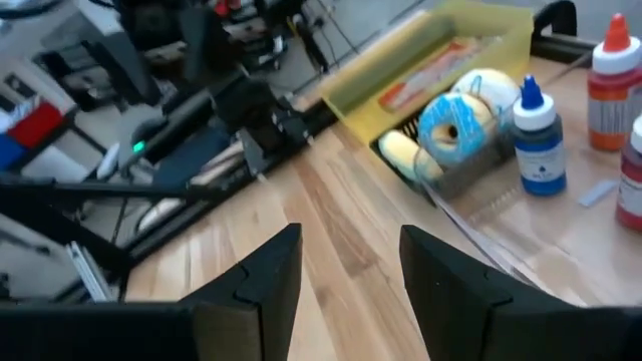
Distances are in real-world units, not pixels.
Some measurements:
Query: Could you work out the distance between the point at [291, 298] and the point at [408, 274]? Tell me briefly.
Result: That's roughly 1.4 inches.
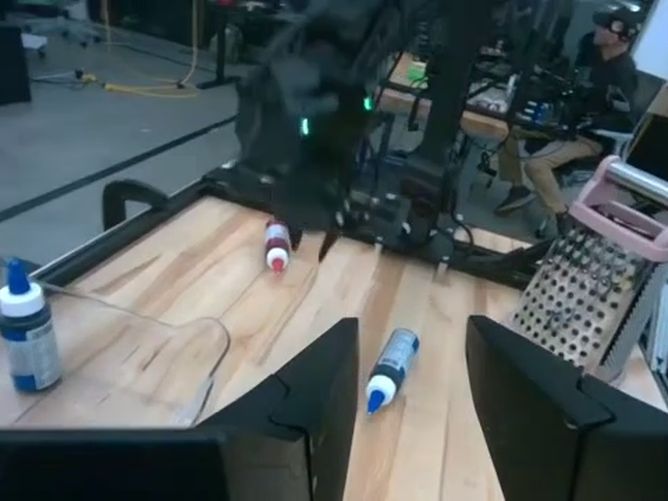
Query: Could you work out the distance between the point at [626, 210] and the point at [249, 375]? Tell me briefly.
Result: That's roughly 17.6 inches.
